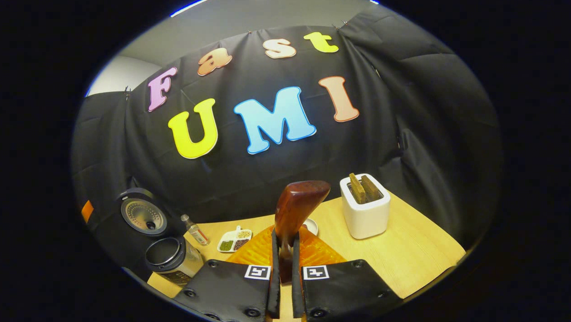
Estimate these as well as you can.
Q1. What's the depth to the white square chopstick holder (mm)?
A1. 312 millimeters.

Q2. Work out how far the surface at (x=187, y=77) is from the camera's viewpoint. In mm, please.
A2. 610 millimeters.

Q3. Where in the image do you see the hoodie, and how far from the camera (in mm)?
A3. Not in the image.

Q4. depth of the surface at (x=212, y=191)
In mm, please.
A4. 715 millimeters.

